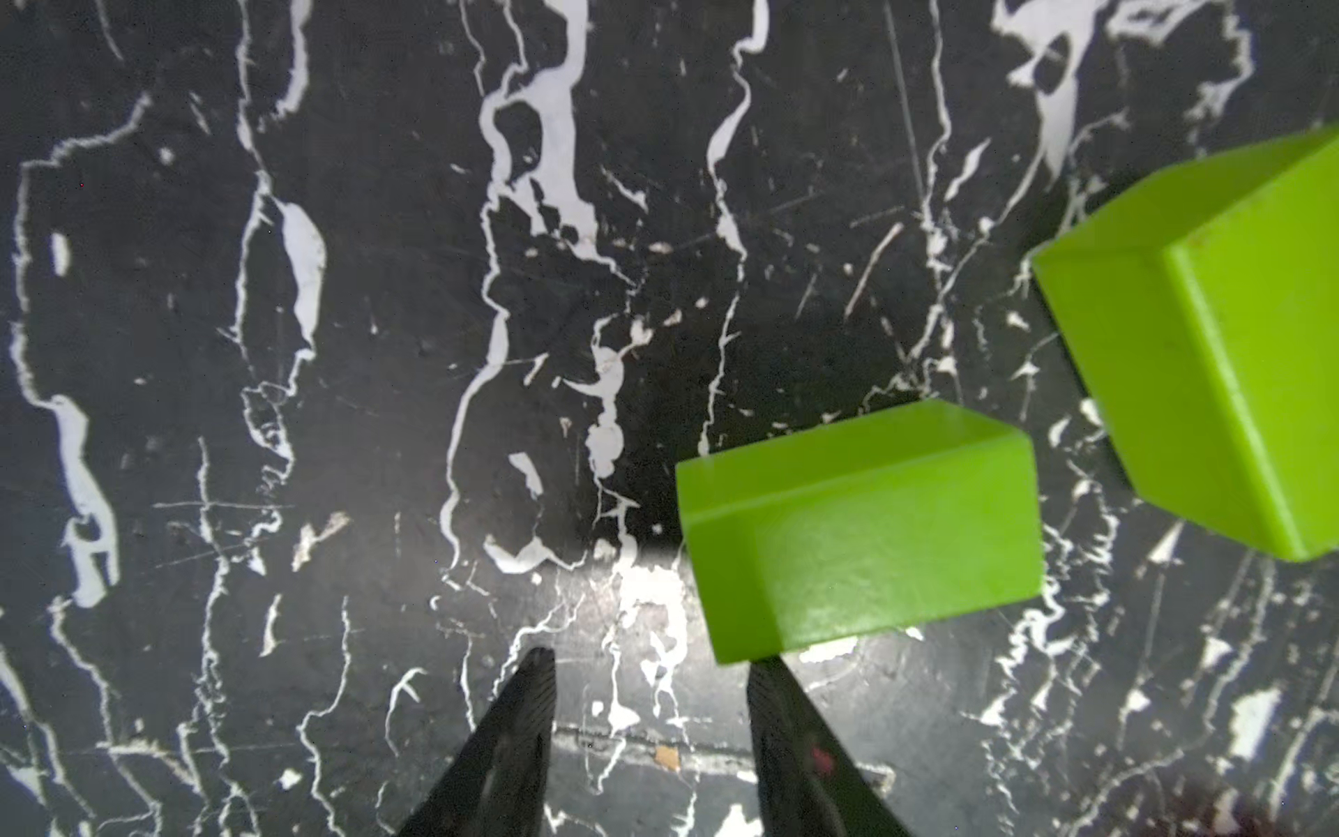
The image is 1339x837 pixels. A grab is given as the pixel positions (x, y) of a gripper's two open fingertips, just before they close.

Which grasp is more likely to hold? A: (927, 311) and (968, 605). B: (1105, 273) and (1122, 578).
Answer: A

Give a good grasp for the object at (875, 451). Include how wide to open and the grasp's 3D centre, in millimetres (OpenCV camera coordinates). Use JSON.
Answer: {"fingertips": [[764, 307], [927, 645]], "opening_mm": 82, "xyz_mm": [42, 16, 100]}

